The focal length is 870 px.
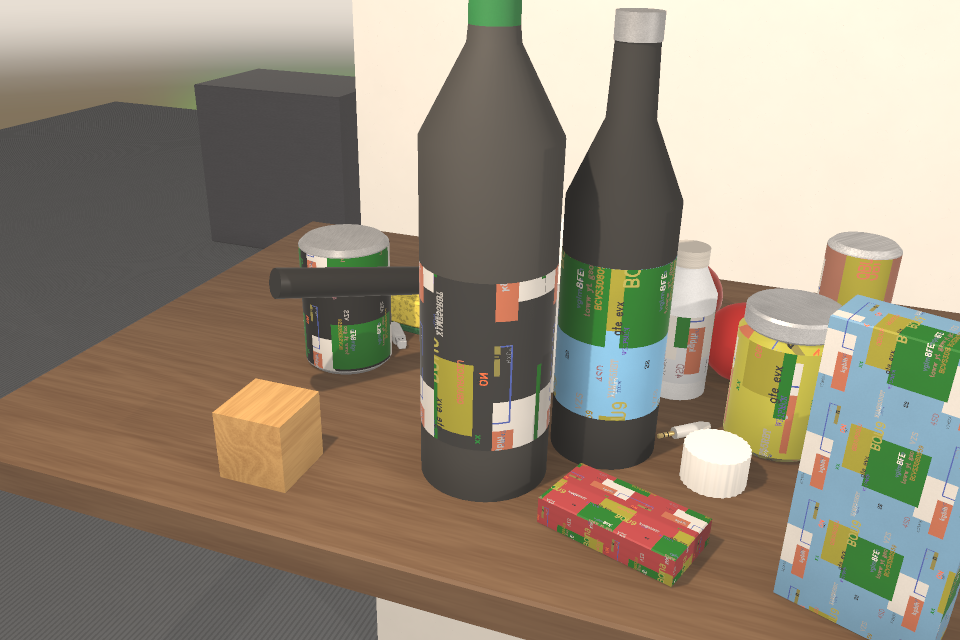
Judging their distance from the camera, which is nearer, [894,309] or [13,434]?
[894,309]

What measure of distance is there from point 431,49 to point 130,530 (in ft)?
4.385

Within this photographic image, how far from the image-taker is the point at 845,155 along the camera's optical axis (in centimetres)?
98.9

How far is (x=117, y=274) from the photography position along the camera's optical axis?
325.6 cm

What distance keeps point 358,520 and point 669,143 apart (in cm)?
67.9

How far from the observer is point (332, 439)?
2.088 ft

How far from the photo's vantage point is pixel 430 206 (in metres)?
0.505

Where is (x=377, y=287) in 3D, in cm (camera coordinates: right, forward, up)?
(-7.6, 64.1, 2.4)

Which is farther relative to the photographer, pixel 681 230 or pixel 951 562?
pixel 681 230

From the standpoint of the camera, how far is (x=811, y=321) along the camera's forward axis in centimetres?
58.0

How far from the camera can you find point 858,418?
0.432 metres

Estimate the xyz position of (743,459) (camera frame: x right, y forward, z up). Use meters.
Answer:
(0.175, 0.575, -0.092)

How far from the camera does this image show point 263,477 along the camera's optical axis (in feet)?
1.894

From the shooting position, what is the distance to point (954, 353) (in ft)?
1.286

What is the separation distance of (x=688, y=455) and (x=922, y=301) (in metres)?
0.591

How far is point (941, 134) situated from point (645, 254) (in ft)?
1.942

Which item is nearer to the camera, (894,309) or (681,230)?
(894,309)
